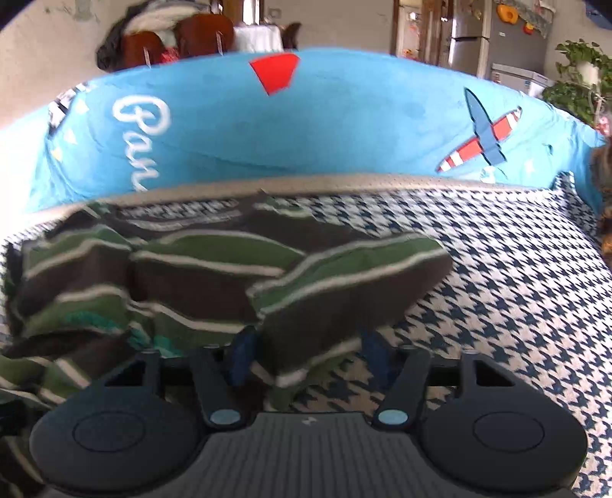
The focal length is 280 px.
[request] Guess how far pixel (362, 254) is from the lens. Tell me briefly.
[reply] 212 mm or so.
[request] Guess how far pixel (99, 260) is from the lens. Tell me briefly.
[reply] 182 mm or so.
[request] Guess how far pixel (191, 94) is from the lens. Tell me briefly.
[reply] 276 mm or so.
